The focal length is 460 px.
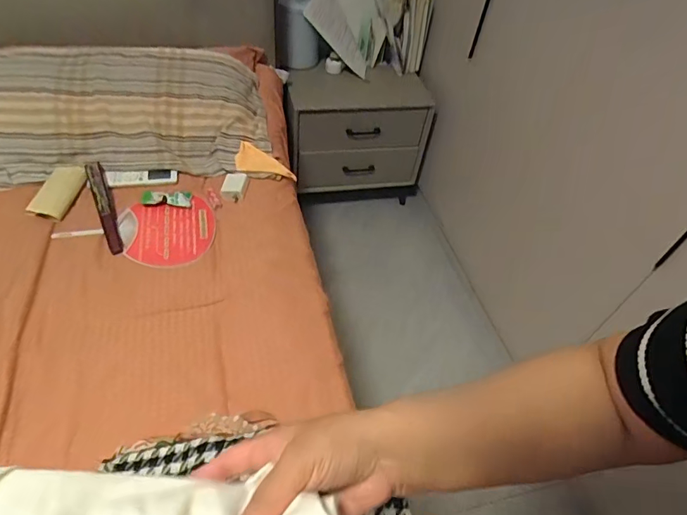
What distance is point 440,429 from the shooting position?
0.314 meters

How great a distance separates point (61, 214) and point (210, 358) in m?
0.516

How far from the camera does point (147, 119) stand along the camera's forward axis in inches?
45.34

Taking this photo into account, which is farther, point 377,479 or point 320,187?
point 320,187

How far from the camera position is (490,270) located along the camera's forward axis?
1.508 m

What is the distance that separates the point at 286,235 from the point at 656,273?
2.418 ft

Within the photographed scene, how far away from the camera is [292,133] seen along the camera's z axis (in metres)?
1.624

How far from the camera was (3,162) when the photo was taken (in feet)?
3.557

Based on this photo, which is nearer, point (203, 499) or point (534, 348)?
point (203, 499)

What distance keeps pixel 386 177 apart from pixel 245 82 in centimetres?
66.9

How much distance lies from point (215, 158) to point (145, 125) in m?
0.185

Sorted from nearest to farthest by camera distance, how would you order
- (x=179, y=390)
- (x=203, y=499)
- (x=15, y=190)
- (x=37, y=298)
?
(x=203, y=499)
(x=179, y=390)
(x=37, y=298)
(x=15, y=190)

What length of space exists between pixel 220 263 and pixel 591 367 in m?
0.764

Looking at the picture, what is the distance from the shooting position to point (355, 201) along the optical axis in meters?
1.989

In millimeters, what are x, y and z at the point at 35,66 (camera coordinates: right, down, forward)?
(-788, -490, 1178)

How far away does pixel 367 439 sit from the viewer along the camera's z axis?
0.303 m

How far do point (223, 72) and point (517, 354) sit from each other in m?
1.358

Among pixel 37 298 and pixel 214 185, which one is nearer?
pixel 37 298

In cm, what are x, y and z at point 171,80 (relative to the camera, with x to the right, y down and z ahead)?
(-46.1, -47.6, 123.4)

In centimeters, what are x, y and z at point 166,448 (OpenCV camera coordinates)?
(-20.6, 22.1, 52.9)

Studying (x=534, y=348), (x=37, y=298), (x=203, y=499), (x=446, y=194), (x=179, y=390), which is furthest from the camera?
(x=534, y=348)

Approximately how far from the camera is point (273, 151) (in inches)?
47.85

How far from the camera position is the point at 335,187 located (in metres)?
1.797
